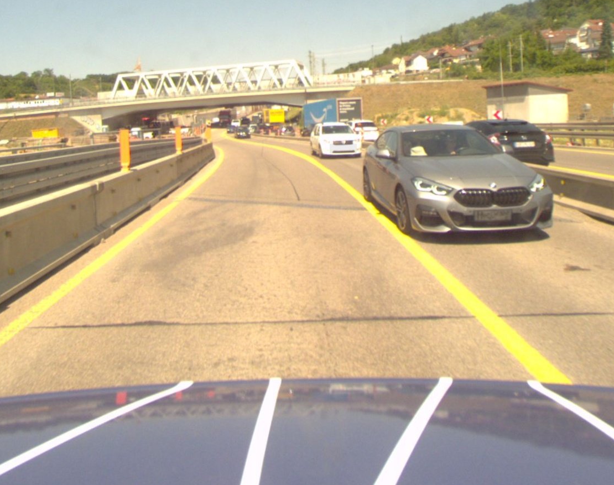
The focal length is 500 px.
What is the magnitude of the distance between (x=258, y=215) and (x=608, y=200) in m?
5.36

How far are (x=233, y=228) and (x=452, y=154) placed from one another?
14.1 feet

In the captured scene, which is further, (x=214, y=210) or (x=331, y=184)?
(x=331, y=184)

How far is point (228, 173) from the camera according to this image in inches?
656

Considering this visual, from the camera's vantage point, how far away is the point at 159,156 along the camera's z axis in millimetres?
14346

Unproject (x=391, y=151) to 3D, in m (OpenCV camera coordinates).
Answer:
(1.54, -1.68, 9.27)

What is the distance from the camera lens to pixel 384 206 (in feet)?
26.4

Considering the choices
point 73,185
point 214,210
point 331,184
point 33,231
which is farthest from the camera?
point 331,184

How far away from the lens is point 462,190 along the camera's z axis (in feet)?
23.1

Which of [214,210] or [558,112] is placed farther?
[558,112]

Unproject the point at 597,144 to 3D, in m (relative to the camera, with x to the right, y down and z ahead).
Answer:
(13.54, -4.68, 24.12)

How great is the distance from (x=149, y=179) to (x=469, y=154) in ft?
19.6

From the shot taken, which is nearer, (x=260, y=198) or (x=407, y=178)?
(x=407, y=178)

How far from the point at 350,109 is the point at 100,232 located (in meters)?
41.8

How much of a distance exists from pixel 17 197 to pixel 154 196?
3405 millimetres

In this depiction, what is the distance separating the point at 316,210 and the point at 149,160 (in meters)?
5.91

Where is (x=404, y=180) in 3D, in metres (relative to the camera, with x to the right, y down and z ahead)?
(1.38, -0.91, 7.35)

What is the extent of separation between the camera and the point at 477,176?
23.8 feet

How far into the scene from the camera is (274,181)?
553 inches

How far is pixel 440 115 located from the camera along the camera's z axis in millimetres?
71718

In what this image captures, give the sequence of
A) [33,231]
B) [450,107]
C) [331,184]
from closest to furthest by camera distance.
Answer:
1. [33,231]
2. [331,184]
3. [450,107]

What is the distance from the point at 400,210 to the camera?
7257 mm

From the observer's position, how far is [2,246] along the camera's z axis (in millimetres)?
4512
